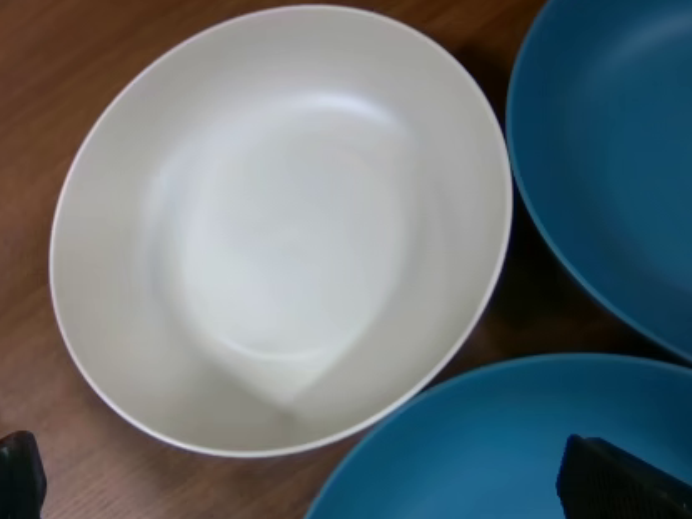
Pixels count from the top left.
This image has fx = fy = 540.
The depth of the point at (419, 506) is 20.6cm.
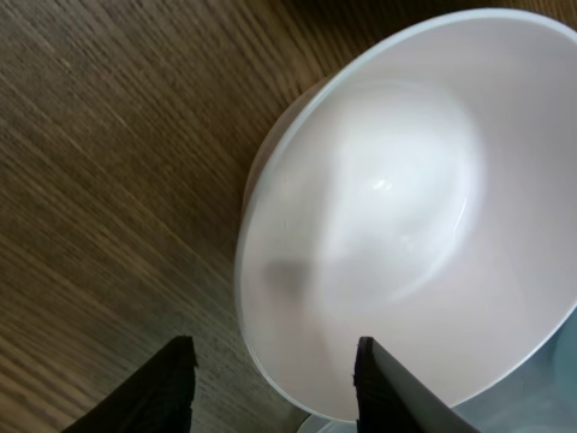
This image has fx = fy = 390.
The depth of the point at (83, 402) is 14.3cm.
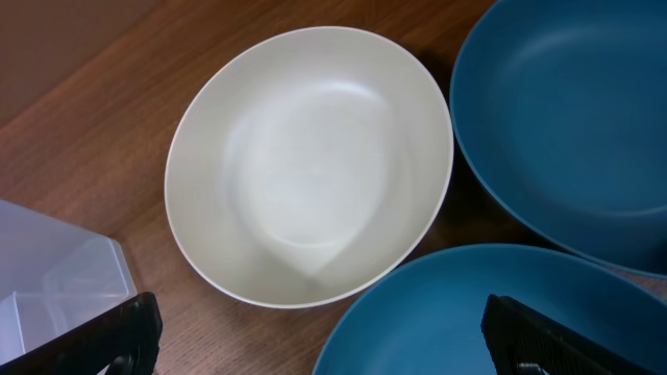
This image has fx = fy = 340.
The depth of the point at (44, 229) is 22.5cm.
